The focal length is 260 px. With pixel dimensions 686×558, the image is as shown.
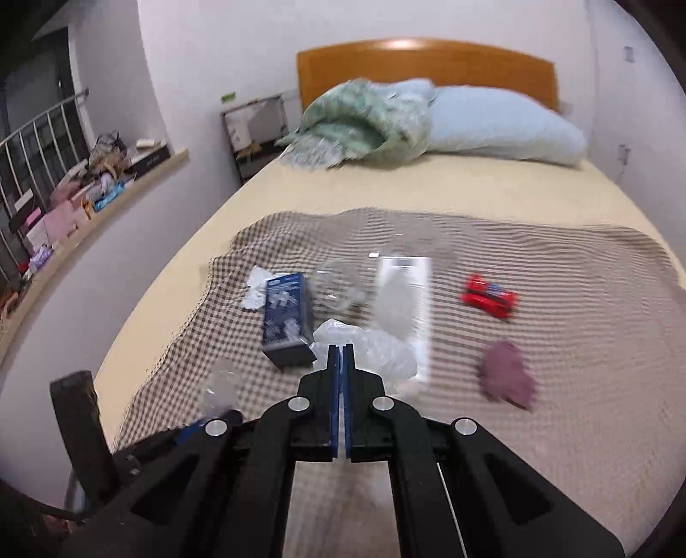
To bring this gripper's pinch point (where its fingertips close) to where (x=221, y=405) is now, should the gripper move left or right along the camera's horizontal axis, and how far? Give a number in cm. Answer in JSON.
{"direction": "left", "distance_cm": 17.3}

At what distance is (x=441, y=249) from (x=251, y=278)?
37.4 centimetres

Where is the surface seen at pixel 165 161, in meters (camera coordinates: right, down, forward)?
(-0.981, -0.686, 1.115)

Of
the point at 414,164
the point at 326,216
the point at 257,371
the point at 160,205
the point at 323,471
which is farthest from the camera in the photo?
the point at 160,205

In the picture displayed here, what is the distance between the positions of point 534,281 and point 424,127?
0.648 meters

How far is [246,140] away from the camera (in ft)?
4.718

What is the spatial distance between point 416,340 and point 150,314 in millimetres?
559

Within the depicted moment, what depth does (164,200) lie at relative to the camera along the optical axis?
1152 mm

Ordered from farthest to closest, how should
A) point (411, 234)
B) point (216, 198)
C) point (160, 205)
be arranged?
point (216, 198)
point (160, 205)
point (411, 234)

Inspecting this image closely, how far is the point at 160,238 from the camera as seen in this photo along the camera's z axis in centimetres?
116.8

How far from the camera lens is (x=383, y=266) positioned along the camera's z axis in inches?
14.30

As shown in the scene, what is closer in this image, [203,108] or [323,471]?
[323,471]

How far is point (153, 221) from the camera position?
1.101 m

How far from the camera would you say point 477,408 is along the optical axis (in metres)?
0.269

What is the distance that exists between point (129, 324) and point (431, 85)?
4.460ft

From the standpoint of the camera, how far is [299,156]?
956mm

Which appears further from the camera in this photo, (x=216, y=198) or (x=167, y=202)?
(x=216, y=198)

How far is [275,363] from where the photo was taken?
33.5cm

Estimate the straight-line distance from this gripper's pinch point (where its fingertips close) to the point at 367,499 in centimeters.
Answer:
21.3

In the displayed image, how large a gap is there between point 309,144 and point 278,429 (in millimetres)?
1027

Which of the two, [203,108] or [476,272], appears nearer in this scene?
[476,272]

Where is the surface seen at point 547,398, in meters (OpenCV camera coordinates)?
(0.282, 0.157, 0.251)

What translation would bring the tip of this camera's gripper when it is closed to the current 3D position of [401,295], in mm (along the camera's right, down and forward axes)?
(73, -23, 190)

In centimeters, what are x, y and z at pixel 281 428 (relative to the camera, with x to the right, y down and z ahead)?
(-1.8, 4.4, 7.1)

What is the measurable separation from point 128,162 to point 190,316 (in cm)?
113.4

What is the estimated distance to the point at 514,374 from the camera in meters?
0.256

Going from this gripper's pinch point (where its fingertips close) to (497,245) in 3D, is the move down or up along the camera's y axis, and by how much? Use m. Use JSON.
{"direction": "up", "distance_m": 0.119}
